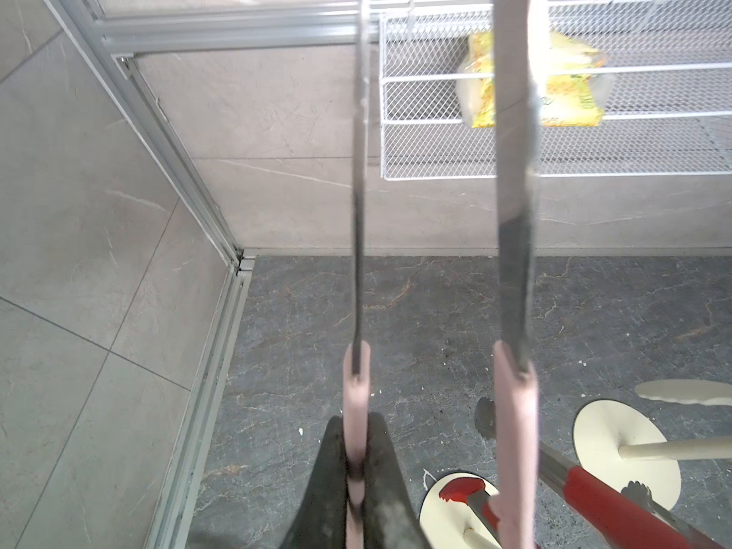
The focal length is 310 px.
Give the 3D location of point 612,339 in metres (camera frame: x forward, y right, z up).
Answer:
(0.573, 0.444, -0.109)

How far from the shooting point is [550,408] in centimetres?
52.0

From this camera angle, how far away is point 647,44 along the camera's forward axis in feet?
1.139

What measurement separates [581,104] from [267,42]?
0.350 meters

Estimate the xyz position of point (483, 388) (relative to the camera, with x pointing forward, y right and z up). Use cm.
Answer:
(53.7, 19.9, -18.0)

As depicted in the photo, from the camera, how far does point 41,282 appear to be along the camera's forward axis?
1.065 ft

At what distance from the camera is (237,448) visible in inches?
19.83

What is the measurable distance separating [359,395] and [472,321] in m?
0.557

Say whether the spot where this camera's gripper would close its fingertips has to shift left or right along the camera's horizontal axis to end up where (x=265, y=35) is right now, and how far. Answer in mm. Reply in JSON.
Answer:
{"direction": "left", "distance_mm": 118}

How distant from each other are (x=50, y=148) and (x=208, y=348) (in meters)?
0.413

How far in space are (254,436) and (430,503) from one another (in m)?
0.288

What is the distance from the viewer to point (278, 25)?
348mm

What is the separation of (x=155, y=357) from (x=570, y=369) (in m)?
0.703

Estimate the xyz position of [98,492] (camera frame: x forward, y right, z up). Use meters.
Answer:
(0.402, -0.353, -0.268)

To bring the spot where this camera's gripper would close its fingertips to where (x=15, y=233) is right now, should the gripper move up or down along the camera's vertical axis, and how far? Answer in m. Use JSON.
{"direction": "up", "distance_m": 0.086}

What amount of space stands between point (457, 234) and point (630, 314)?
0.343 metres

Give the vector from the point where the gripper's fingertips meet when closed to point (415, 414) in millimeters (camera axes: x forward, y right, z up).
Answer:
(424, 84, -169)

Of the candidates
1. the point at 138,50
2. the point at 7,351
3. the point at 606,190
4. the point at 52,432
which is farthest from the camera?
the point at 606,190

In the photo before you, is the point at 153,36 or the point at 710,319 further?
the point at 710,319

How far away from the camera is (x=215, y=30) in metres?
0.353

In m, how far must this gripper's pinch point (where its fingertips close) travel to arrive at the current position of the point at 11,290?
0.409

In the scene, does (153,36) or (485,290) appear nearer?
(153,36)

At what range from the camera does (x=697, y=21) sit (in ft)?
1.083

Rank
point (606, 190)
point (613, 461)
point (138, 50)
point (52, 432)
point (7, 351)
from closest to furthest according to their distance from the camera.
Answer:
point (7, 351) → point (52, 432) → point (138, 50) → point (613, 461) → point (606, 190)

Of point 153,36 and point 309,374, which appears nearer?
point 153,36

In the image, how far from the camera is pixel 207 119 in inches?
18.44

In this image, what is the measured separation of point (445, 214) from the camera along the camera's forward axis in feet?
2.022
